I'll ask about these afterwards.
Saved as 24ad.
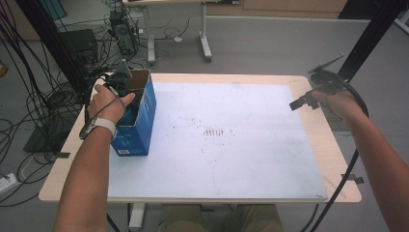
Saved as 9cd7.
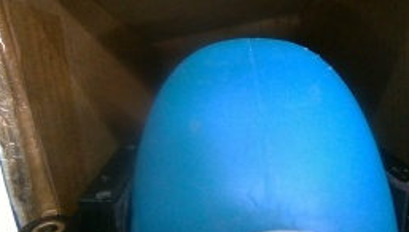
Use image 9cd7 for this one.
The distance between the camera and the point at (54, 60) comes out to 8 cm.
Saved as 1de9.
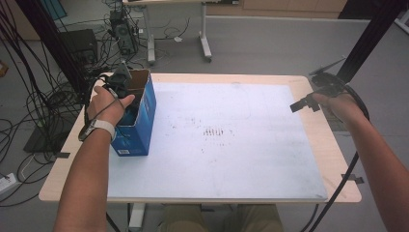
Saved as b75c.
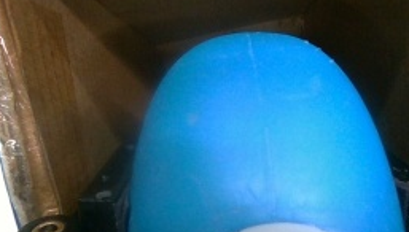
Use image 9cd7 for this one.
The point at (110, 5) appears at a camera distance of 13 cm.
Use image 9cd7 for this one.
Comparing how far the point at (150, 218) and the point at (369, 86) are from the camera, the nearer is the point at (150, 218).
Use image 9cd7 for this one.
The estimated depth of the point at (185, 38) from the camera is 21 cm.
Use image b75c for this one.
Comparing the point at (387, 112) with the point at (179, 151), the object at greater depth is the point at (387, 112).
